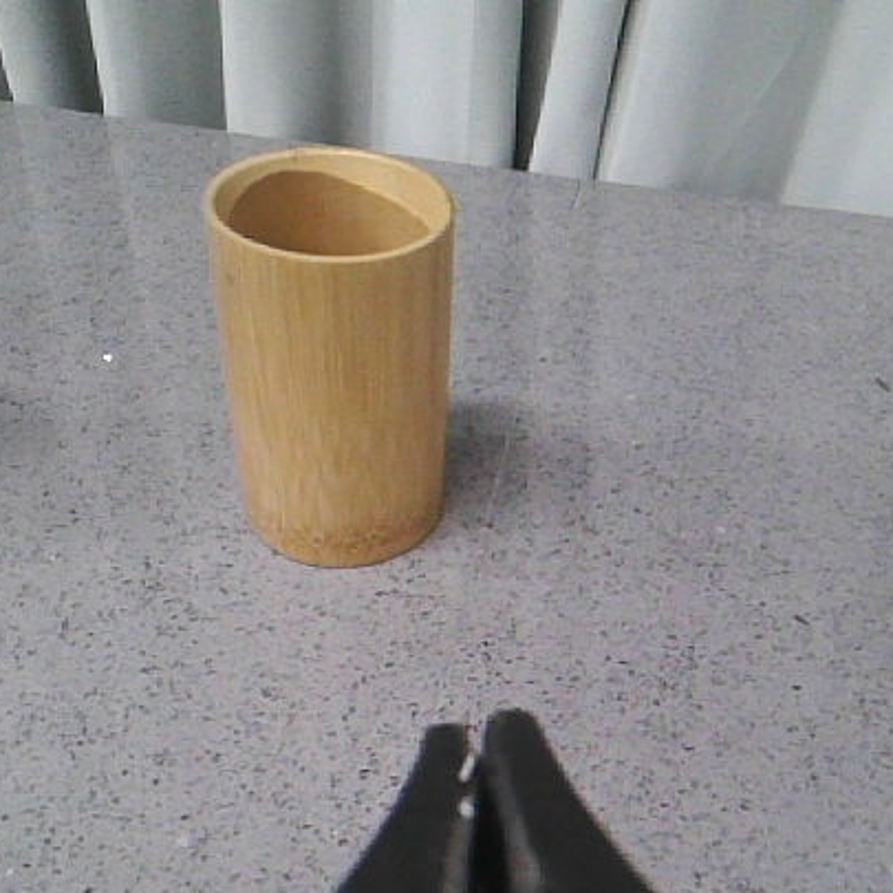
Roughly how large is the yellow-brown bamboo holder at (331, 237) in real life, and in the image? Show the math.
Physical span ≈ 14.8 cm
Edge pixels: (329, 148), (329, 565)
Span in pixels = 565 - 148 = 417 px
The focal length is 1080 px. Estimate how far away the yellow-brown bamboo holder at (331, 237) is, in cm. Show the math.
Depth = focal length × physical span / span in pixels = 1080 × 14.8 / 417 = 38.3 cm
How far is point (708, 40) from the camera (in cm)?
62.2
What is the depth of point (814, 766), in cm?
35.2
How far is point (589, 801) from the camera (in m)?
0.337
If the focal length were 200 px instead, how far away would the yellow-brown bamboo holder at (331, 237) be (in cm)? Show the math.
Depth = focal length × physical span / span in pixels = 200 × 14.8 / 417 = 7.1 cm
